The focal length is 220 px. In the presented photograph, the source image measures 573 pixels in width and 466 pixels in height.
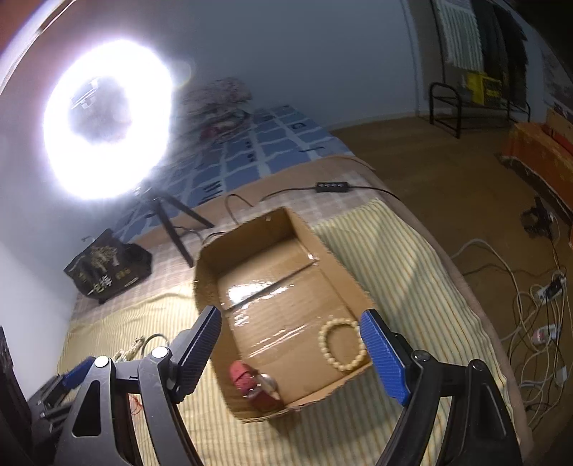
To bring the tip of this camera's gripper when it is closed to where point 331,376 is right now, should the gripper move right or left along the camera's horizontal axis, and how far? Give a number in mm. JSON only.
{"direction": "right", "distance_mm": 47}

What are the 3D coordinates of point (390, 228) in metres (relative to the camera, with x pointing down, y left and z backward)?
(-0.034, -0.165, -0.328)

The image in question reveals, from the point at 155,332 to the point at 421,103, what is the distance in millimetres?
2303

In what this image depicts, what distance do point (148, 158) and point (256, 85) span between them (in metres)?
1.31

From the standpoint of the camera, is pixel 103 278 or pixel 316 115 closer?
pixel 103 278

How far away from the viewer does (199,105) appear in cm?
81.6

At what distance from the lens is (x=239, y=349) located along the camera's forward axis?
0.27 m

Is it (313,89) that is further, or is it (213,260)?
(313,89)

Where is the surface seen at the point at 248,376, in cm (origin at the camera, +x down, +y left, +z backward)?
(12.5, 4.0, -18.8)

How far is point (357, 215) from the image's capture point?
0.37 m

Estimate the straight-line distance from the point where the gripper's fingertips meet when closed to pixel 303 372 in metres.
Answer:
0.15

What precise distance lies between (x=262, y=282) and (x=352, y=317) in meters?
0.15

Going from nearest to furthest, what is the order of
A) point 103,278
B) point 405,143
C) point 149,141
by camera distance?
1. point 149,141
2. point 103,278
3. point 405,143

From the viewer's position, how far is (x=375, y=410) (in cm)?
17.9

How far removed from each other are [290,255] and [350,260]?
9.5 centimetres

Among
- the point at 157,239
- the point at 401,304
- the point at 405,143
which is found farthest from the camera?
the point at 405,143

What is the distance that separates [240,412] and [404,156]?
1.35 metres

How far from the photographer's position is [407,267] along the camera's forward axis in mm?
276

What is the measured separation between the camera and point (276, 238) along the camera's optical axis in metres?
0.37

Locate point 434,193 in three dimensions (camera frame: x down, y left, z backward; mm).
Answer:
(-255, -674, -831)

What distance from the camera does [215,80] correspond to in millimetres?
814

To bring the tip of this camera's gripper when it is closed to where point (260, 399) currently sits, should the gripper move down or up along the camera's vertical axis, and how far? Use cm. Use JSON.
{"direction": "down", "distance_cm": 11.1}

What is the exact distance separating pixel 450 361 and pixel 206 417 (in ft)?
1.04

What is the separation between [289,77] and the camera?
1.20 metres

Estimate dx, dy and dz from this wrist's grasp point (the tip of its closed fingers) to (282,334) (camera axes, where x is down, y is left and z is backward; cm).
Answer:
(7.4, 1.0, -14.0)

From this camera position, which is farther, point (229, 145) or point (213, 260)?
point (229, 145)

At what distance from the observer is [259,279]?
33.7 cm
